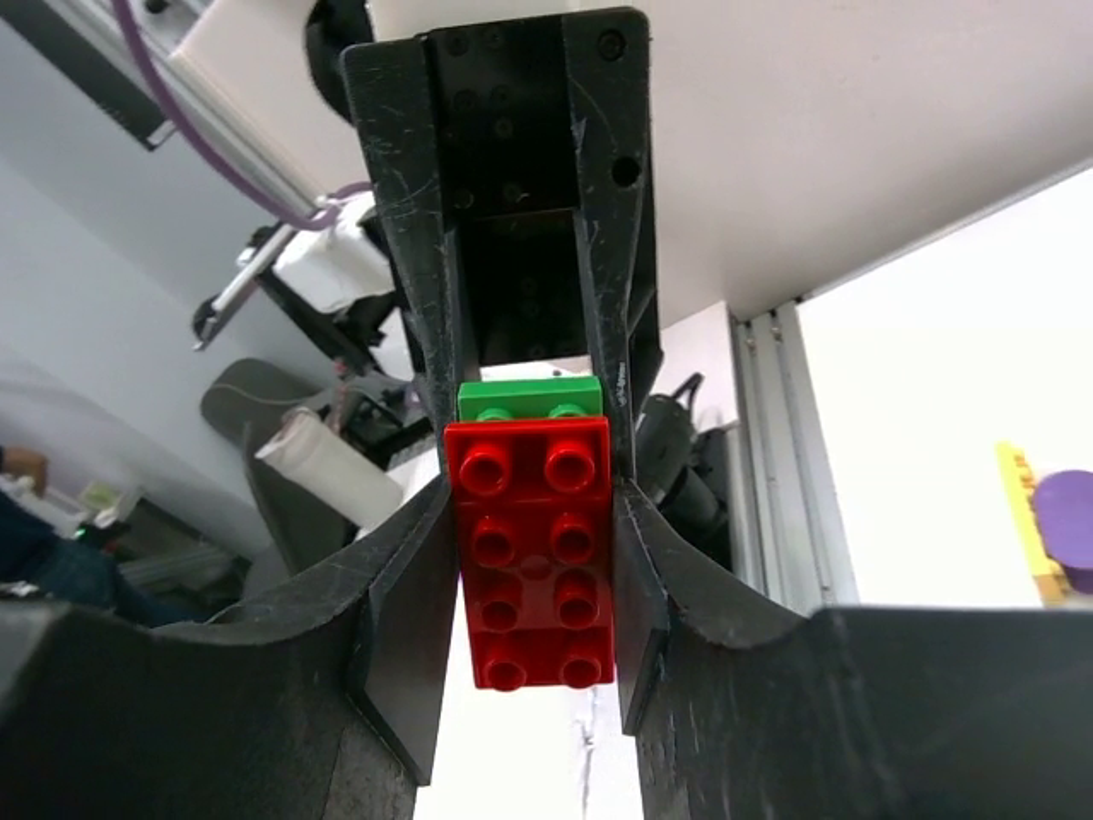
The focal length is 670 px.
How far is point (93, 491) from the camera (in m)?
2.628
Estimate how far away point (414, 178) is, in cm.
17.6
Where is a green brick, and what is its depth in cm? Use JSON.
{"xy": [559, 397], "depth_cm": 14.1}
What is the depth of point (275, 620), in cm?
6.9
